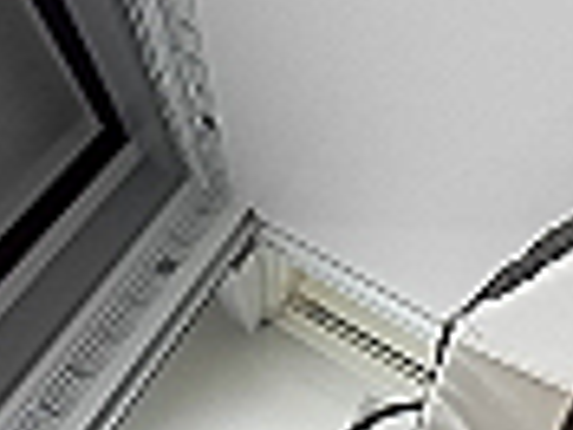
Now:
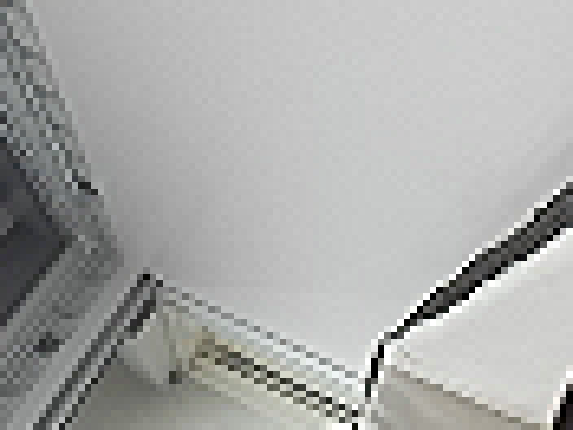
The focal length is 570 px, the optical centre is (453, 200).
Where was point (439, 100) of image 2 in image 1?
[556, 13]
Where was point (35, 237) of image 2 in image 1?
[158, 172]
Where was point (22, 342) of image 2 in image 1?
[146, 264]
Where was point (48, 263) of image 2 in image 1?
[169, 197]
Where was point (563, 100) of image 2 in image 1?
out of view
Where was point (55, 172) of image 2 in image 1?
[184, 104]
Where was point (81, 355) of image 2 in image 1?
[194, 280]
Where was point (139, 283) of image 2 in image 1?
[244, 220]
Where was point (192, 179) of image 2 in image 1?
[307, 110]
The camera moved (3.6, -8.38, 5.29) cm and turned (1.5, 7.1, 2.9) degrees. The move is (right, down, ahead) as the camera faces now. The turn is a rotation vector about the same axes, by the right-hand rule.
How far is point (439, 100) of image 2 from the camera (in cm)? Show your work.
Match in image 1: (556, 13)
Lens distortion: small
Corrected for the turn = (556, 13) rotated by (-1.5, -7.1, -2.9) degrees = (475, 29)
Parallax in y = 29 − 100 = -71 px
Pixels from centre = 29 − 200 = -171 px
Depth = (focal length × move down − pixels from centre × move ahead) ÷ parallax = (570 × (-8.38) − (-171) × 5.29) ÷ (-71) = (-4776.6 − (-904.59)) ÷ (-71) = -3872.01 ÷ (-71) = 54.5 cm
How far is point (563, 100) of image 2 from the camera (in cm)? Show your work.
Match in image 1: out of view, so can't triangulate
Depth ≈ 48.0 cm
